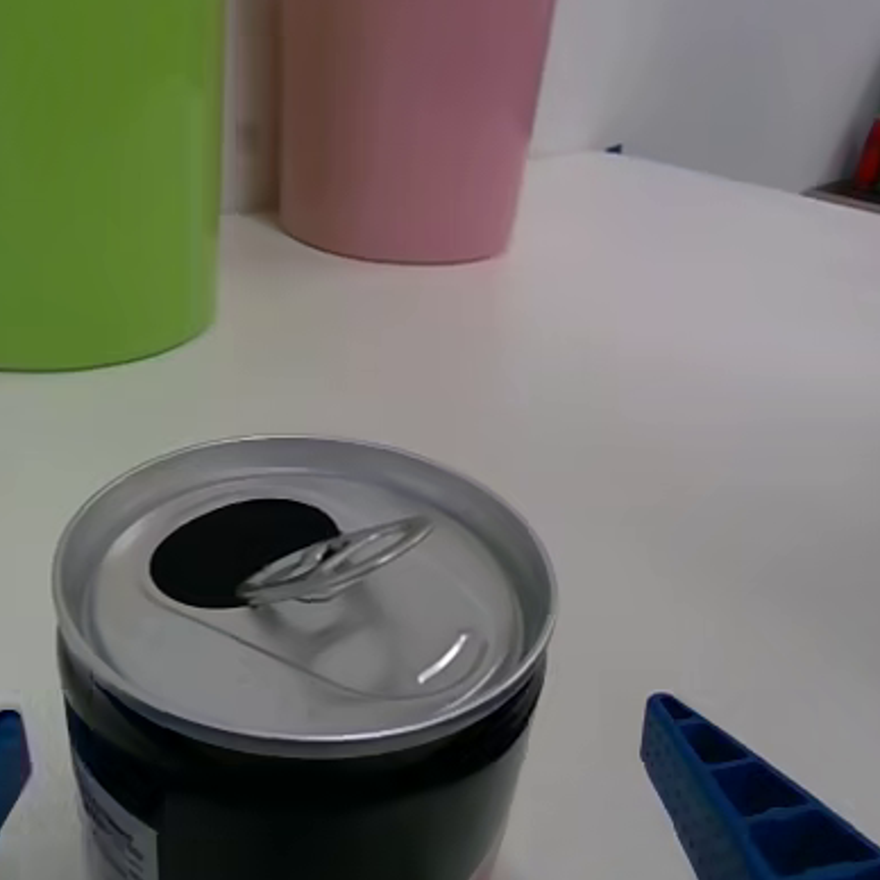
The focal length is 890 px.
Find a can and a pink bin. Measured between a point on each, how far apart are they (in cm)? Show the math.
Can: pixel (307, 792), depth ≈ 7.7 cm
Pink bin: pixel (422, 14), depth ≈ 44.6 cm
Gap in the image plane ≈ 26.3 cm
Depth gap = 44.6 - 7.7 = 36.9 cm
Distance = √(gap in the image plane² + depth gap²) = √(26.3² + 36.9²) = 45.3 cm
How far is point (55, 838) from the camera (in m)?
0.181
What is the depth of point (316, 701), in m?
0.080
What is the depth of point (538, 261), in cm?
53.4
